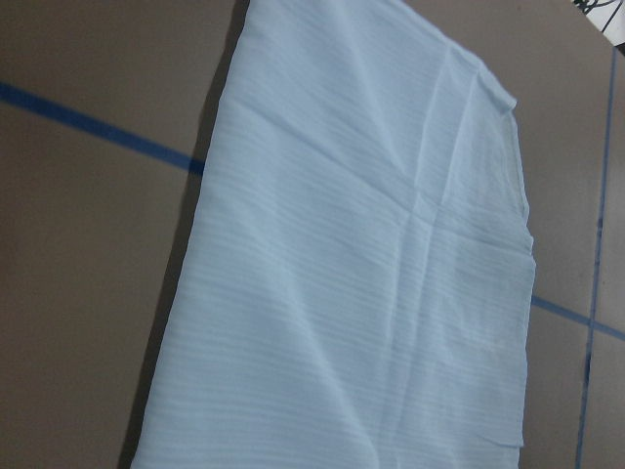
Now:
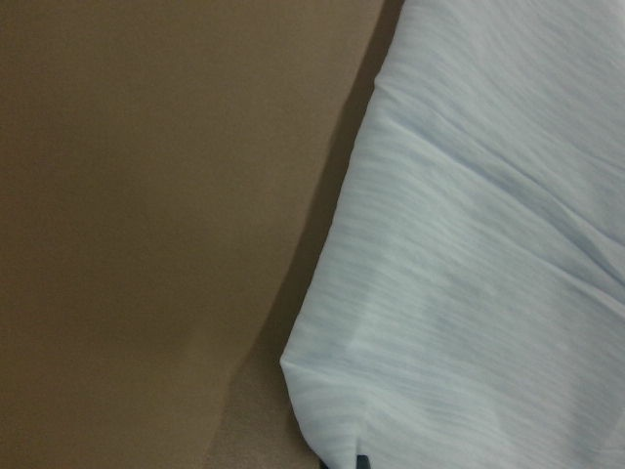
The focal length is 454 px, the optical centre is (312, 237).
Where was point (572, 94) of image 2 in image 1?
[288, 402]
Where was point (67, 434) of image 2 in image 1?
out of view
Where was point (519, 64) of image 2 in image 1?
[243, 402]
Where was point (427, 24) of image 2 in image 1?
[168, 410]
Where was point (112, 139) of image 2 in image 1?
out of view
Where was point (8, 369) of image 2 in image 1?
out of view
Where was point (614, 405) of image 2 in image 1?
out of view
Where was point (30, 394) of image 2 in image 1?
out of view
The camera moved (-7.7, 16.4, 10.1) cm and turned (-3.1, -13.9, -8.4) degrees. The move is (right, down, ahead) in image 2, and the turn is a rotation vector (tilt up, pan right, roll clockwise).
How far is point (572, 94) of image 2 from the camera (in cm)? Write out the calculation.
In image 1: (288, 402)
Lens distortion: small
With the camera's turn undone = (288, 402) rotated by (3.1, 13.9, 8.4) degrees = (376, 379)
Shift in y = 379 - 94 = 285 px
Pixels from centre = 379 - 237 = 142 px
Depth = (focal length · move down - pixels from centre · move ahead) / shift = (454 · 16.4 - 142 · 10.1) / 285 = (7445.6 - 1434.2) / 285 = 6011.4 / 285 = 21.1 cm
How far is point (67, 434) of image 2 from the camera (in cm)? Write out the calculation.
In image 1: out of view, so can't triangulate
Estimated depth ≈ 14.9 cm
